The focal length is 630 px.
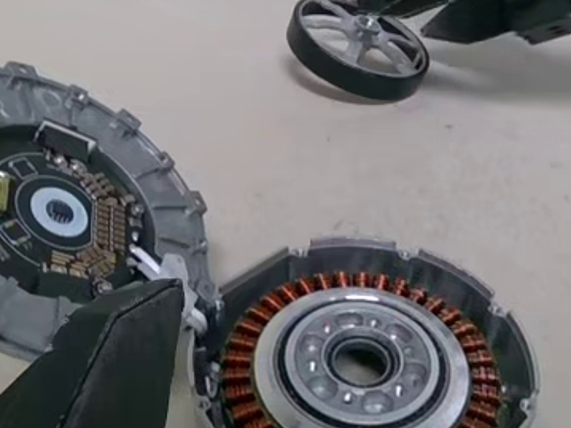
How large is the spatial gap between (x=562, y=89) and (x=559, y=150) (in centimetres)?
6.4

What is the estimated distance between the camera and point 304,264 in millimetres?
190

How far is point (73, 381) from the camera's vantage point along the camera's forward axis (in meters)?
0.067

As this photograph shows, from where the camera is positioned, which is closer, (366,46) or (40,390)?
(40,390)

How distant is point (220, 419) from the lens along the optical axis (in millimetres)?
152

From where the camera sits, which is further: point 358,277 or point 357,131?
point 357,131

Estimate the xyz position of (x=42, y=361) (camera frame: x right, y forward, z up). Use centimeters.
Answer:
(-2.7, 7.1, -1.7)

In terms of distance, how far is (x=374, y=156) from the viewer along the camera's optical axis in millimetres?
278

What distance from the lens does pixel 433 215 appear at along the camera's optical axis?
24.7cm

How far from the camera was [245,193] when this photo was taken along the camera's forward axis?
0.251 metres

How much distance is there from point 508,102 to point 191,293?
22.6 cm

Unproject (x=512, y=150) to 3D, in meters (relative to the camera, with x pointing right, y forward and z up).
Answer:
(0.107, 0.289, 0.030)

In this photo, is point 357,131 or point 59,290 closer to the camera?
point 59,290

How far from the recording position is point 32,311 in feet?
0.441

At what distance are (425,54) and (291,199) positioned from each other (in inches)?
5.43

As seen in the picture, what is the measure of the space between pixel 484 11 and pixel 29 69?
0.789ft

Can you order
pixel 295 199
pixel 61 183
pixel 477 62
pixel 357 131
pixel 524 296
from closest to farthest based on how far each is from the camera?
1. pixel 61 183
2. pixel 524 296
3. pixel 295 199
4. pixel 357 131
5. pixel 477 62

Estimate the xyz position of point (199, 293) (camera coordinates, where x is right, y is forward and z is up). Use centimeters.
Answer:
(-2.2, 16.8, -2.1)

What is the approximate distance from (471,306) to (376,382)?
4.2cm

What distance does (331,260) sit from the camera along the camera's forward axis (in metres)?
0.191

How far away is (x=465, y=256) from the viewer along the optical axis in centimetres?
22.8

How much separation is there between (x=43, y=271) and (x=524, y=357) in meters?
0.120

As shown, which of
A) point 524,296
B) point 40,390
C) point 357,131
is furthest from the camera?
point 357,131
